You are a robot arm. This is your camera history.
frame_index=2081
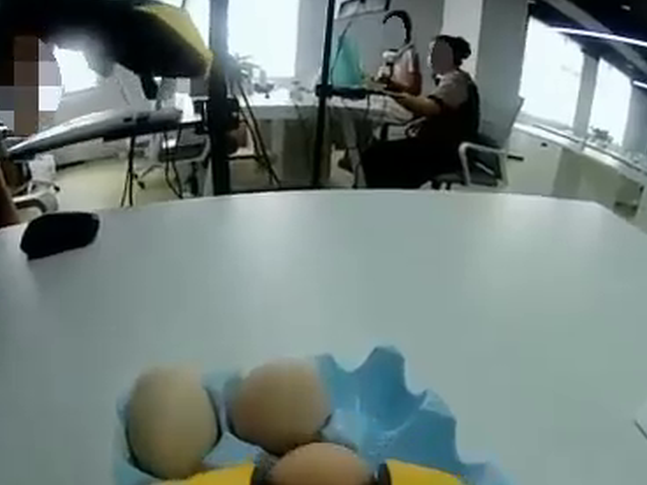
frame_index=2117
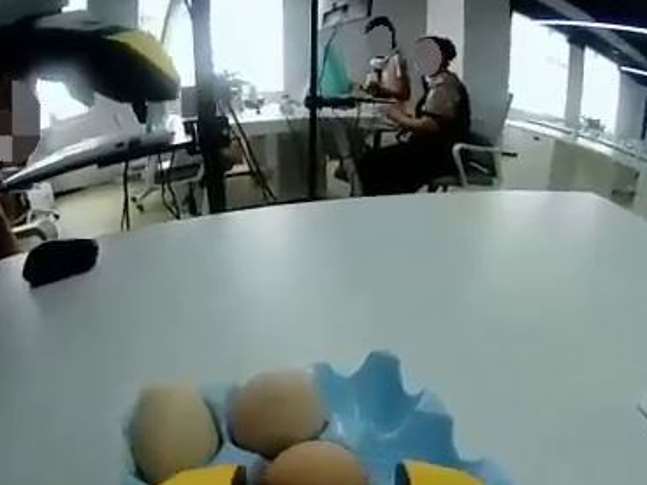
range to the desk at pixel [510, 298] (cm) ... 29.7
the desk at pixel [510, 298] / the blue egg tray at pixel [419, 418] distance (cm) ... 19.6
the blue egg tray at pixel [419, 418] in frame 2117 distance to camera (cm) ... 14.9
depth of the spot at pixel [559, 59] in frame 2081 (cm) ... 431.7
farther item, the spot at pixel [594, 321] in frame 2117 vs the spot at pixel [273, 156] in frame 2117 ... spot at pixel [273, 156] in frame 2117
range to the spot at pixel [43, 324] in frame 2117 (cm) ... 25.3
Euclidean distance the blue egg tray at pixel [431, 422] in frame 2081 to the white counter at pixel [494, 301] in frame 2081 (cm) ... 18.4
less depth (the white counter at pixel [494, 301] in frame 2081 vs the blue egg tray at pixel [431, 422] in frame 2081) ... blue egg tray
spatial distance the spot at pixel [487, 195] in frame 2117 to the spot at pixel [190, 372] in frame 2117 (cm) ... 55.7
